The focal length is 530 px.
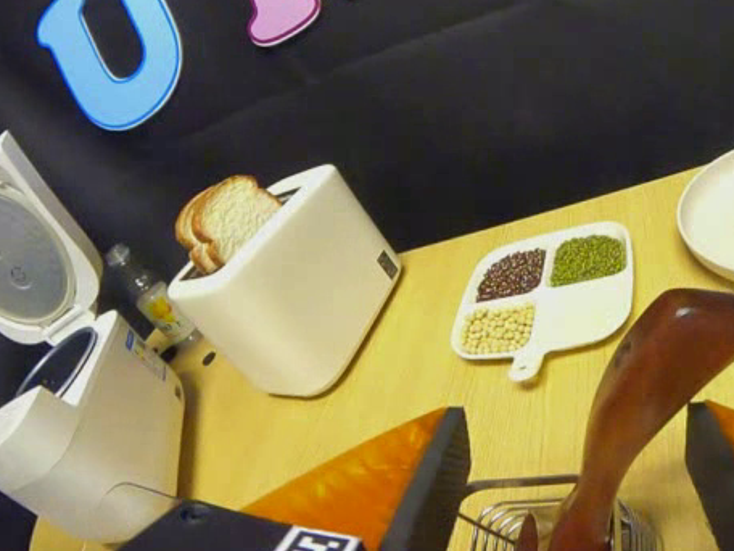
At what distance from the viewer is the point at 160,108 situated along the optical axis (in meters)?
0.728

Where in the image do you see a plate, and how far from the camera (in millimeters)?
[731,218], 330 millimeters

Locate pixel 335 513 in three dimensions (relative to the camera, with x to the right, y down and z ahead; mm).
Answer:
(-12, 59, 104)

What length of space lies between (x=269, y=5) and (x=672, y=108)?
1.753 ft

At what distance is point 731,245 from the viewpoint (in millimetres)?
310

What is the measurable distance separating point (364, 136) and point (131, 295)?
17.26 inches

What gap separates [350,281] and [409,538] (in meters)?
0.421

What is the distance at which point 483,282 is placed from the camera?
0.465m

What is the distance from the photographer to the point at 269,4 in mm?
578

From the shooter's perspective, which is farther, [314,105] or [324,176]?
[314,105]

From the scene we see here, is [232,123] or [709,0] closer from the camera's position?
[709,0]

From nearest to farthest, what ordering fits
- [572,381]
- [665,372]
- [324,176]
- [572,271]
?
[665,372], [572,381], [572,271], [324,176]

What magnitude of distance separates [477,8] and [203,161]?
1.576 feet

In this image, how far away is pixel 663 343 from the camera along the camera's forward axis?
10.3cm

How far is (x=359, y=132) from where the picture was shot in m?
0.650

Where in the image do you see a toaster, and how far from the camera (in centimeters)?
(293, 277), 46.0 centimeters

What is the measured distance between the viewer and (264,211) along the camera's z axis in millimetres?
488

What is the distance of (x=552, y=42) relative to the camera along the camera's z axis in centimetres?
49.8

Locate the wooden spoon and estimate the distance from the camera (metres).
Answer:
(647,401), 0.113 metres

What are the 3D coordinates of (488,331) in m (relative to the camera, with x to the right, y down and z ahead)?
(0.095, 0.051, 0.408)
